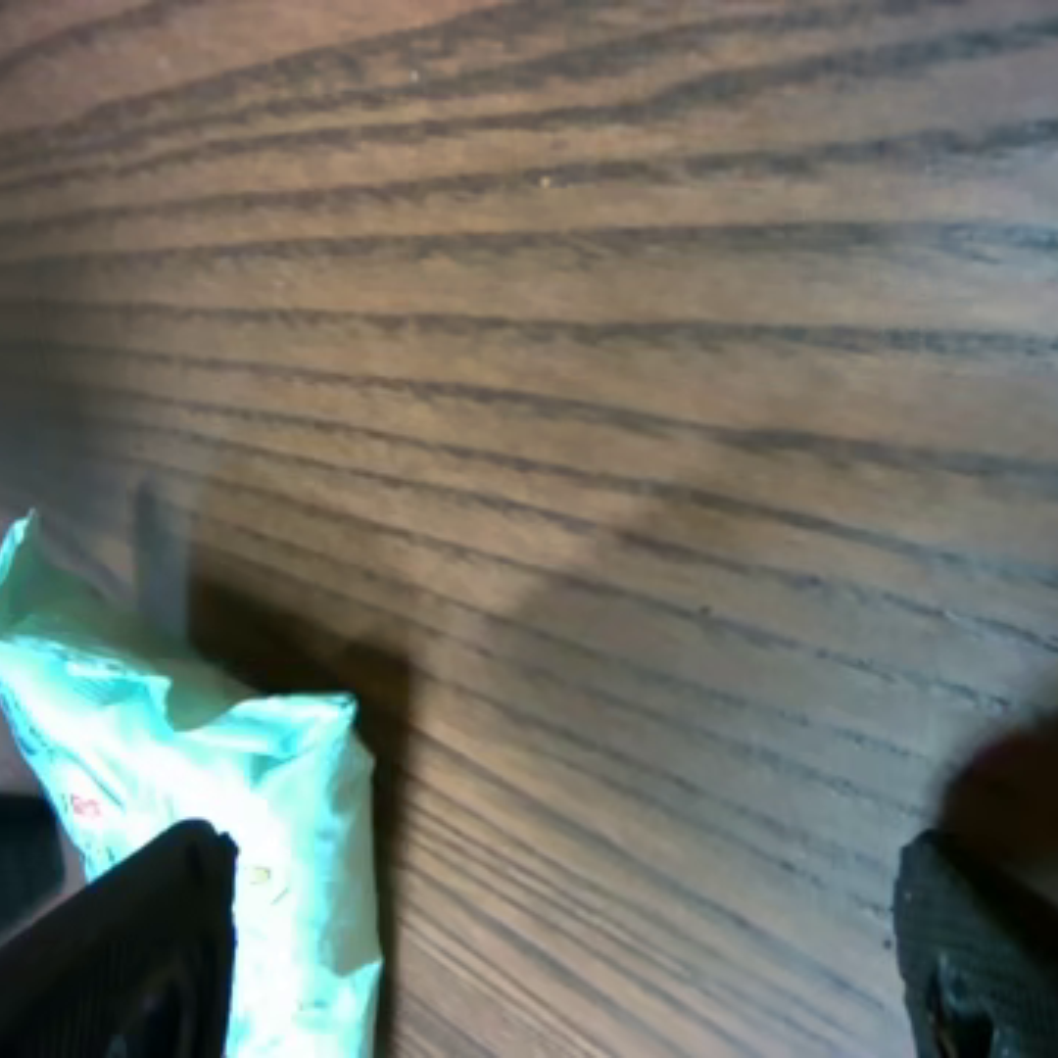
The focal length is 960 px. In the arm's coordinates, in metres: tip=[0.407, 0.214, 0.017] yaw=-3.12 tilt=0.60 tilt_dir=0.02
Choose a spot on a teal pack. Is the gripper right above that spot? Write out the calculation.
Teal pack: at (286, 797)
Going straight down, the gripper lands at: (702, 751)
Error right in the picture ~ -0.054 m
Error up in the picture ~ -0.021 m
Picture right, in the arm's axes = (cos(yaw), sin(yaw)) = (cos(-3.12), sin(-3.12)) = (-1.000, -0.022)
Picture up, in the arm's axes = (-sin(yaw), cos(yaw)) = (0.022, -1.000)
Move = error right * picture right + error up * picture up = -0.054 * (-1.000, -0.022) + (-0.021) * (0.022, -1.000) = (0.054, 0.022) m
New position = tip + move = (0.407, 0.214) + (0.054, 0.022) = (0.461, 0.236) m
Distance to move = sqrt(0.054**2 + 0.022**2) = 0.058 m
Lined up (within 0.02 m)? 0.058 >= 0.02, so no
